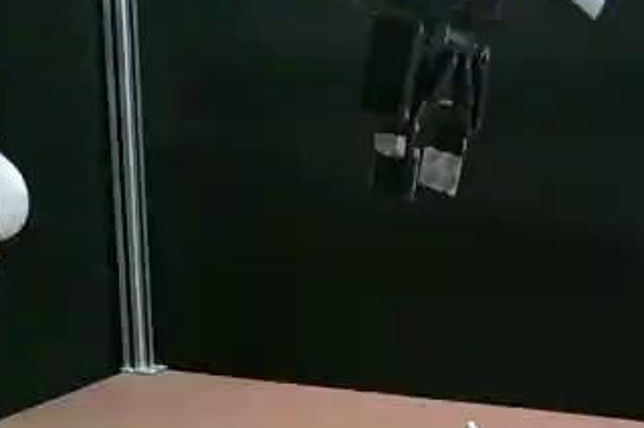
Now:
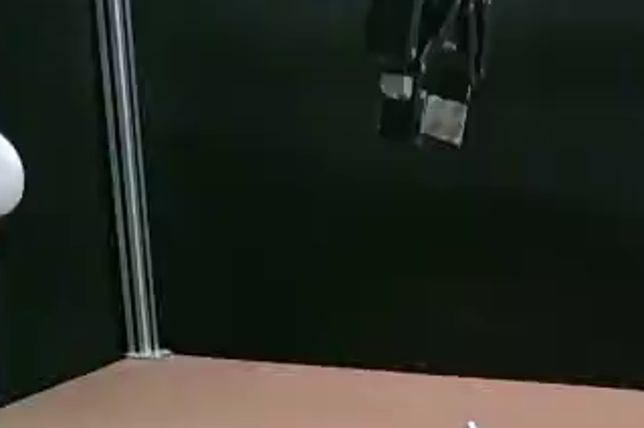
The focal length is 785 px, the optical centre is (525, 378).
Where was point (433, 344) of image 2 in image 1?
[427, 367]
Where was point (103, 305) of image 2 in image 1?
[101, 320]
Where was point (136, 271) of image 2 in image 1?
[134, 286]
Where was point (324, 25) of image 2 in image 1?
[329, 51]
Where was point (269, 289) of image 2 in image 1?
[266, 308]
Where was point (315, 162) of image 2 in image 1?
[316, 185]
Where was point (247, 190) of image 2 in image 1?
[247, 210]
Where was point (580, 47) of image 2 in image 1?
[580, 81]
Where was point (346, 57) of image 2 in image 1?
[350, 83]
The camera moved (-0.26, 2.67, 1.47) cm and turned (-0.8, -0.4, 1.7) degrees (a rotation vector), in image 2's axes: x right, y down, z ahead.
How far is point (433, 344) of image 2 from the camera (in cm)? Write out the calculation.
In image 1: (427, 367)
Lens distortion: small
With the camera's turn undone = (427, 367) rotated by (0.8, 0.4, -1.7) degrees = (432, 359)
Disparity in y = 359 - 344 = 15 px
Pixels from centre = 359 - 378 = -19 px
Depth = (focal length * move down - pixels from centre * move ahead) / disparity = (785 * 2.67 - (-19) * 1.47) / 15 = (2095.95 - (-27.93)) / 15 = 2123.88 / 15 = 141.6 cm
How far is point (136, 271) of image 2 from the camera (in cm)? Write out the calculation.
In image 1: (134, 286)
Lens distortion: small
With the camera's turn undone = (134, 286) rotated by (0.8, 0.4, -1.7) degrees = (137, 287)
Disparity in y = 287 - 271 = 16 px
Pixels from centre = 287 - 378 = -91 px
Depth = (focal length * move down - pixels from centre * move ahead) / disparity = (785 * 2.67 - (-91) * 1.47) / 16 = (2095.95 - (-133.77)) / 16 = 2229.72 / 16 = 139.4 cm
